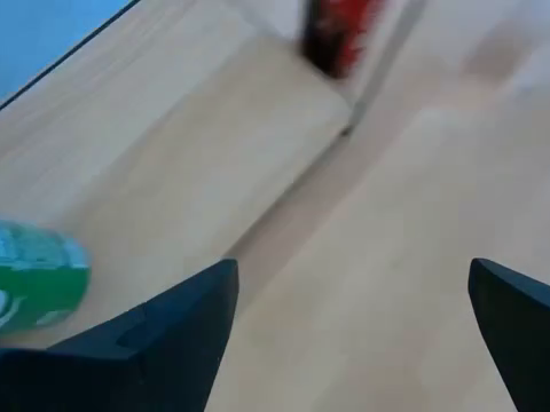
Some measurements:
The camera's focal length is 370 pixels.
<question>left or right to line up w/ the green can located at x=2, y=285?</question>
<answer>Left for the green can located at x=2, y=285.</answer>
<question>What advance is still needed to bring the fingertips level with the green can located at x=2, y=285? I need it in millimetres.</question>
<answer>52 mm ahead.</answer>
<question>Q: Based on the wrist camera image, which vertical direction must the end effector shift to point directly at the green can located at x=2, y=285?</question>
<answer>Camera frame says down.</answer>
